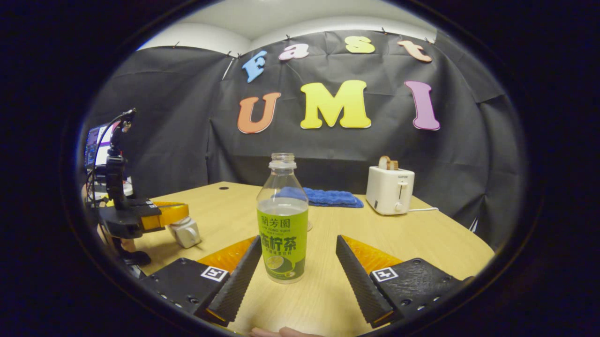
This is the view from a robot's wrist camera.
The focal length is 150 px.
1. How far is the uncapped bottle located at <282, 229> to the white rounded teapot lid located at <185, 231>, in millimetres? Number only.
222
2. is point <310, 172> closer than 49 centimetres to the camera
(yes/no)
No
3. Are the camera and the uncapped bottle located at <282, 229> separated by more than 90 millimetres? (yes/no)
Yes
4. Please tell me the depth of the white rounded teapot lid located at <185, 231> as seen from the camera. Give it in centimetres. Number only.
20.1
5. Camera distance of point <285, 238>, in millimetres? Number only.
143
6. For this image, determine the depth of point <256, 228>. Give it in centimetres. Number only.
34.6
